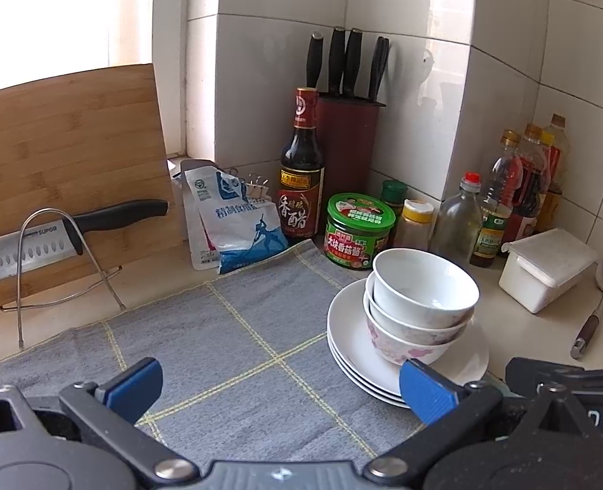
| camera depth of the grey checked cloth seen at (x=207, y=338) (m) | 0.390 |
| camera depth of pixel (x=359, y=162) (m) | 0.592 |
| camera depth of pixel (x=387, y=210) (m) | 0.549 |
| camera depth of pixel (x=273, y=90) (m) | 0.556 |
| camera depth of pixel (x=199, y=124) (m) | 0.552 |
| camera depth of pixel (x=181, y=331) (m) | 0.394 |
